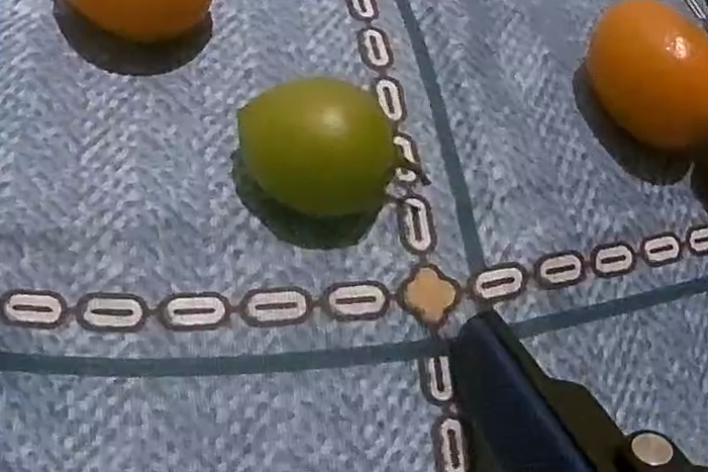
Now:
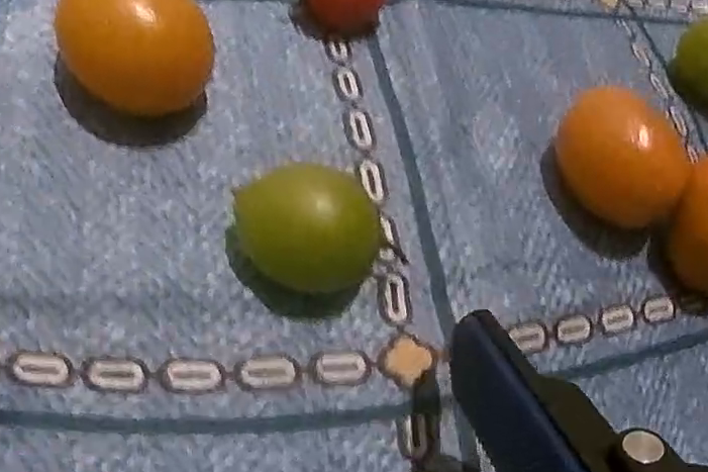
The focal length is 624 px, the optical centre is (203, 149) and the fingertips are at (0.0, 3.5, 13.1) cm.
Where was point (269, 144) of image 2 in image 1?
[279, 66]
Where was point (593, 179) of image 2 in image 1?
[629, 97]
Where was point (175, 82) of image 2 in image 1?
[176, 4]
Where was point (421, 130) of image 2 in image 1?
[442, 49]
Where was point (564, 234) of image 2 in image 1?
[600, 156]
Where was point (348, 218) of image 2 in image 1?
[361, 135]
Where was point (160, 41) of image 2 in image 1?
out of view
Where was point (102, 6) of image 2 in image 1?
out of view
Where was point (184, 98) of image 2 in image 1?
[186, 20]
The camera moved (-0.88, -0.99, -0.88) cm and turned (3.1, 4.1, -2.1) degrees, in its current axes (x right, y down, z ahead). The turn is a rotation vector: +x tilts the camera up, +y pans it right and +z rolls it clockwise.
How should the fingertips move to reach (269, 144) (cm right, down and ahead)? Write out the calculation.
In image 1: (279, 66)
Lens distortion: small
Without the rotation = (279, 66) rotated by (-3.1, -4.1, 2.1) degrees = (236, 103)
Disparity in y = 103 - 144 = -41 px
Pixels from centre = 103 - 149 = -46 px
Depth = (focal length * move down - pixels from centre * move ahead) / disparity = (624 * (-0.99) - (-46) * (-0.88)) / (-41) = (-617.76 - 40.48) / (-41) = -658.24 / (-41) = 16.1 cm
Right of the camera = (x - centre x) * depth / focal length = (269 - 203) * 16.1 / 624 = 1.7 cm
Down from the camera = (y - centre y) * depth / focal length = (144 - 149) * 16.1 / 624 = -0.1 cm
Offset = (right, down, depth) - fingertips = (1.7, -0.1, 16.1) - (0.0, 3.5, 13.1) = (1.7, -3.6, 3.0) cm
If I closed now, would that point be between the fingertips? no
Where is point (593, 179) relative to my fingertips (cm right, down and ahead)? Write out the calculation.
In image 1: (629, 97)
Lens distortion: too large to triangulate
Estimated depth ≈ 13.8 cm
Right of the camera ≈ 10.0 cm
Down from the camera ≈ 0.8 cm
Offset = (right, down, depth) - fingertips = (10.0, 0.8, 13.8) - (0.0, 3.5, 13.1) = (10.0, -2.7, 0.7) cm
If I closed now, would that point be between the fingertips? no
